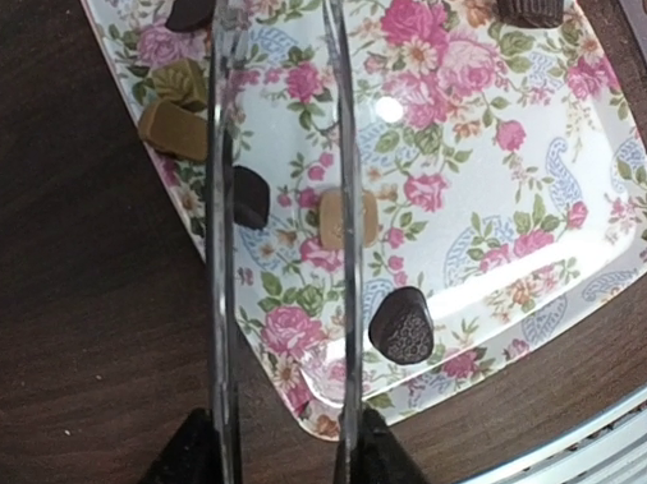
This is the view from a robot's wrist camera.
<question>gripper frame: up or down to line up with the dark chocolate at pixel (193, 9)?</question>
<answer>up</answer>
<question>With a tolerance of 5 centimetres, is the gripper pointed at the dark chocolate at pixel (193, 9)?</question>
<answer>no</answer>
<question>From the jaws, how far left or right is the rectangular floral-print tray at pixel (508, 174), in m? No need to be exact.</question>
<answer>right 0.10</answer>
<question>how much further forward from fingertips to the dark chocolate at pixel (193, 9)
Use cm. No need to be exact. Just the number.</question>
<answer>13</answer>
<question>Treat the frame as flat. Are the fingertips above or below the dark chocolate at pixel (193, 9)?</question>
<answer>below</answer>
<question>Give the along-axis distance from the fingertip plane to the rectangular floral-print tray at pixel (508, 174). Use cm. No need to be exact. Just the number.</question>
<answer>11</answer>
